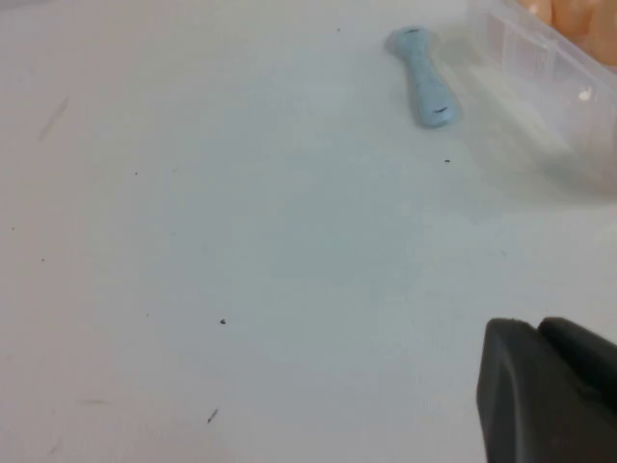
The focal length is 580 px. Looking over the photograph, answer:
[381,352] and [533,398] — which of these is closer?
[533,398]

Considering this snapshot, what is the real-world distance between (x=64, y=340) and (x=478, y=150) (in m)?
0.268

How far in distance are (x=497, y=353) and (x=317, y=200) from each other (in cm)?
26.3

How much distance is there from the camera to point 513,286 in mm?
288

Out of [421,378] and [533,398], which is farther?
[421,378]

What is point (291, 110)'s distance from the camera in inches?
17.68

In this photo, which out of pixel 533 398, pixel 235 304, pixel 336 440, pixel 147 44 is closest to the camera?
pixel 533 398

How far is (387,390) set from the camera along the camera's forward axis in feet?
0.845

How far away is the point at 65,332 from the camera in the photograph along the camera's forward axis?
318 millimetres

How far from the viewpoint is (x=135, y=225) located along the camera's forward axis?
1.232ft

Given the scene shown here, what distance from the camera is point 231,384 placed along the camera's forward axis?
274mm

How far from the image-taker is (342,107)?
0.440 m

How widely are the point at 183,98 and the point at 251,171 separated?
0.431 ft

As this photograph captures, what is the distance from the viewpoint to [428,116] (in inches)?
15.80

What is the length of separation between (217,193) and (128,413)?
0.528 ft

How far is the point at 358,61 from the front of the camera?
490mm

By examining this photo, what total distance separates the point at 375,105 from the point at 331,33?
143 mm

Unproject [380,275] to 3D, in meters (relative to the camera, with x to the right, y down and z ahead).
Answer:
(0.037, 0.020, 0.309)

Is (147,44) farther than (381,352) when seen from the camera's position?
Yes

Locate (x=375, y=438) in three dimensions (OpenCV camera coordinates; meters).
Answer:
(0.027, 0.083, 0.242)

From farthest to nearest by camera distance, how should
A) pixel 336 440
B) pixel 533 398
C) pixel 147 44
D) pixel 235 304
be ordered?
pixel 147 44 > pixel 235 304 > pixel 336 440 > pixel 533 398

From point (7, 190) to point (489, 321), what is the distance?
349 millimetres

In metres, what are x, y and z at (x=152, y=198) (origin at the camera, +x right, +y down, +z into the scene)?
(-0.106, -0.026, 0.394)
